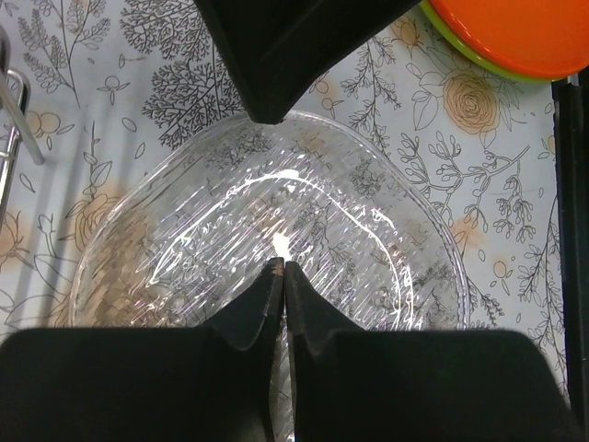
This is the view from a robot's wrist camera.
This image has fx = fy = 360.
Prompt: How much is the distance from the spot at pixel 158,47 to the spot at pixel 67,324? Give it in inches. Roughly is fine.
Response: 5 inches

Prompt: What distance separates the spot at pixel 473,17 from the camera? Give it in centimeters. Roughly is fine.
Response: 20 centimeters

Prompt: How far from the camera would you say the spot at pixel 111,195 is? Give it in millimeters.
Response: 146 millimeters

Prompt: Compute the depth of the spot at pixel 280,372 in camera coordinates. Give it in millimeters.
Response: 151 millimeters

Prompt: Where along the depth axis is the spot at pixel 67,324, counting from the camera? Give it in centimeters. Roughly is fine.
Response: 13 centimeters

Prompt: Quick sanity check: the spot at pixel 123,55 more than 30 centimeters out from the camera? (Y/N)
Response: N

